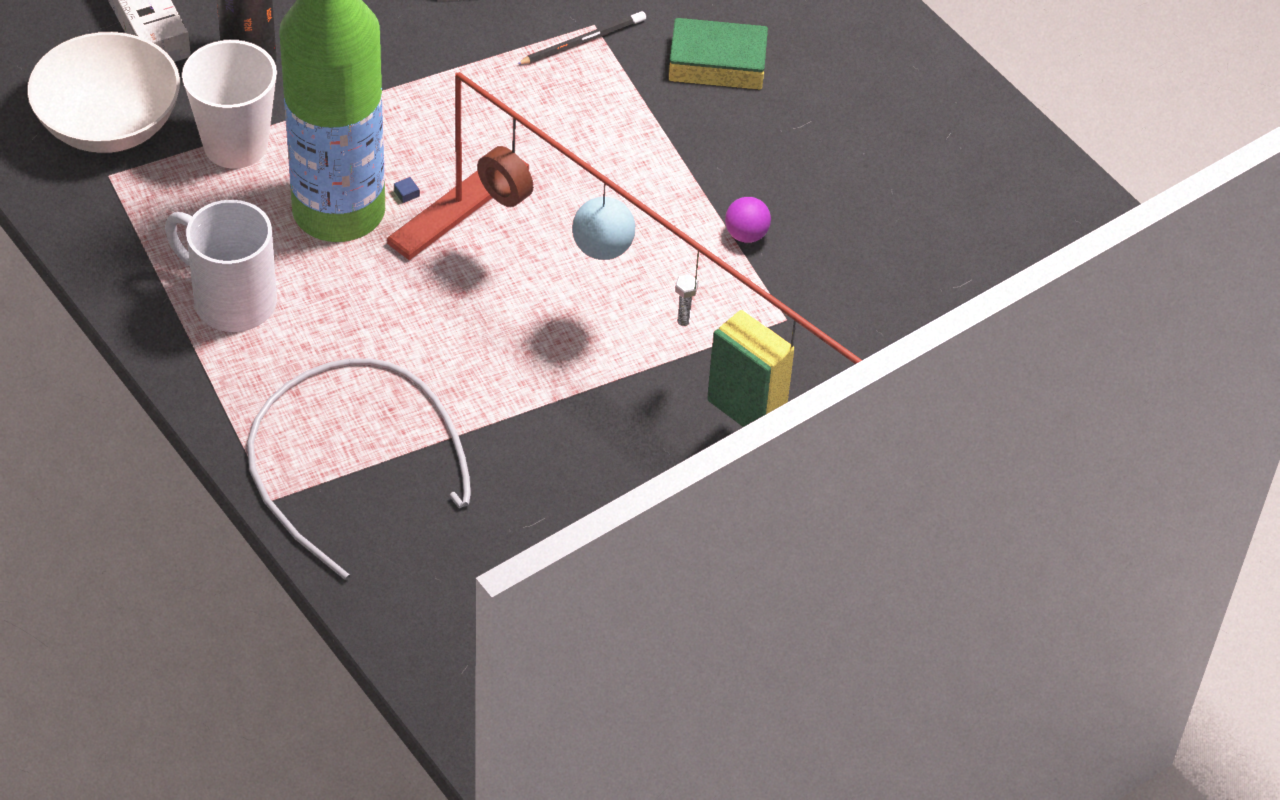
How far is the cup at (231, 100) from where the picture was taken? 286 centimetres
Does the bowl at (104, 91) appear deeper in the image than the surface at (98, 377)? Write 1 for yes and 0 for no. 0
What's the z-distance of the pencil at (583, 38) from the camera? 296 centimetres
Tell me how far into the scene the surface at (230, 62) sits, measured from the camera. 282 centimetres
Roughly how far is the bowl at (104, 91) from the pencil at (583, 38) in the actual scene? 47 centimetres
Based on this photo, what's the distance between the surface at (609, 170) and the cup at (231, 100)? 37 centimetres
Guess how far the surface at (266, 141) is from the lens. 284 centimetres
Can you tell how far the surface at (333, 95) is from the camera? 264 centimetres
